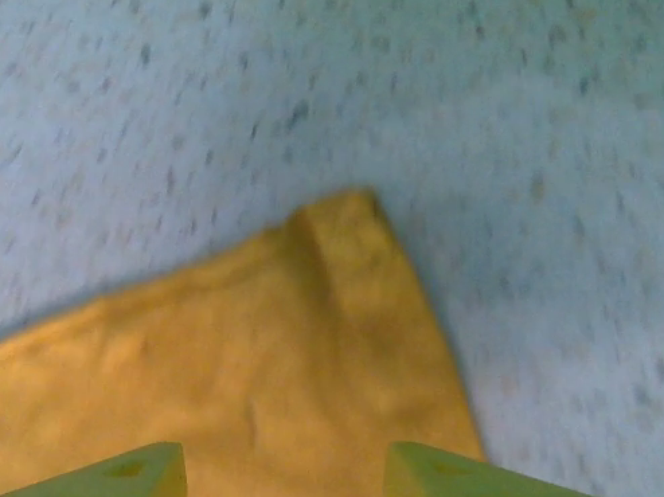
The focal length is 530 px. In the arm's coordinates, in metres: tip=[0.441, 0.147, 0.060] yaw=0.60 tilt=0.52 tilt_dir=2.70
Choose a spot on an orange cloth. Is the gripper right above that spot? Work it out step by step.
Orange cloth: pixel (291, 355)
Where the gripper would land: (330, 407)
Gap right in the image ≈ -0.009 m
Gap up in the image ≈ 0.013 m
Image right, in the arm's axes = (cos(yaw), sin(yaw)) = (cos(0.60), sin(0.60)) = (0.825, 0.565)
Image up, in the arm's axes = (-sin(yaw), cos(yaw)) = (-0.565, 0.825)
Move = gap right · image right + gap up · image up = -0.009 · (0.825, 0.565) + 0.013 · (-0.565, 0.825) = (-0.015, 0.006) m
Target = tip + move = (0.441, 0.147) + (-0.015, 0.006) = (0.426, 0.153) m
Distance to move = √((-0.015)² + 0.006²) = 0.016 m
Lined up (within 0.02 m)? 0.016 < 0.02, so yes
